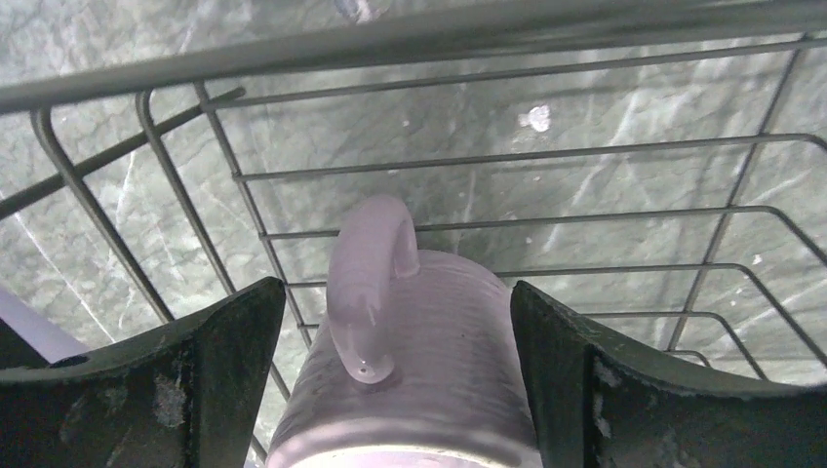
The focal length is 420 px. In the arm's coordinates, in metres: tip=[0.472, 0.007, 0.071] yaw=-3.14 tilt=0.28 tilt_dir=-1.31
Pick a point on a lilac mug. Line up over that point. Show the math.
Lilac mug: pixel (409, 397)
Going straight down, the gripper lands at: (395, 285)
Gap right in the picture ≈ 0.008 m
Gap up in the picture ≈ -0.007 m
Picture right, in the arm's axes = (cos(yaw), sin(yaw)) = (cos(-3.14), sin(-3.14)) = (-1.000, -0.002)
Picture up, in the arm's axes = (-sin(yaw), cos(yaw)) = (0.002, -1.000)
Move = gap right × picture right + gap up × picture up = 0.008 × (-1.000, -0.002) + (-0.007) × (0.002, -1.000) = (-0.008, 0.007) m
New position = tip + move = (0.472, 0.007) + (-0.008, 0.007) = (0.464, 0.014) m
Distance to move = √((-0.008)² + 0.007²) = 0.011 m
Lined up before moving (within 0.02 m)? 0.011 < 0.02, so yes
